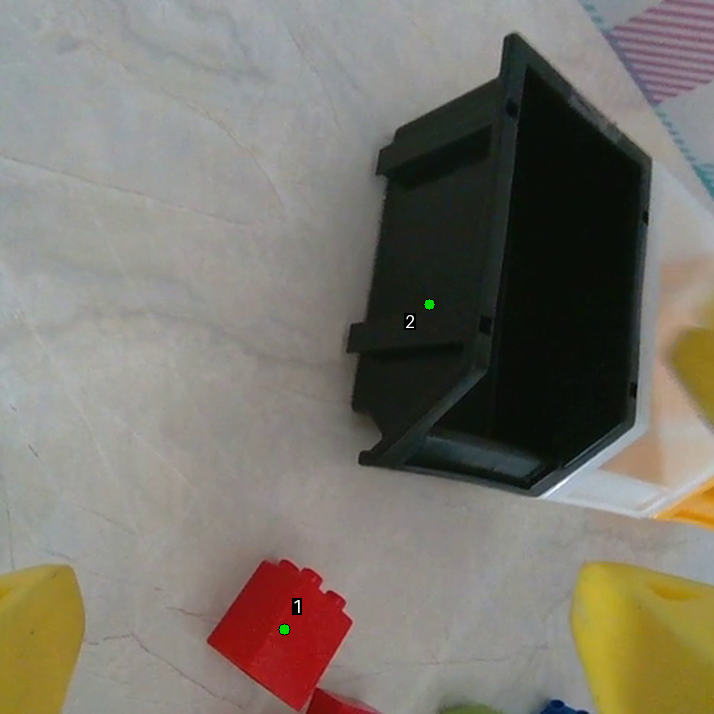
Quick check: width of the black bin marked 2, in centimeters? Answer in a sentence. My estimate is 12.6 cm.
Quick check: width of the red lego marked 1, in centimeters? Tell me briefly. Approximately 4.3 cm.
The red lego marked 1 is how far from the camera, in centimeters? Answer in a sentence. I'd estimate 21.8 cm.
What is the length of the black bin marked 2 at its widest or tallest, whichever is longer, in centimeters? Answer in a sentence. I'd put the black bin marked 2 at 18.3 cm.
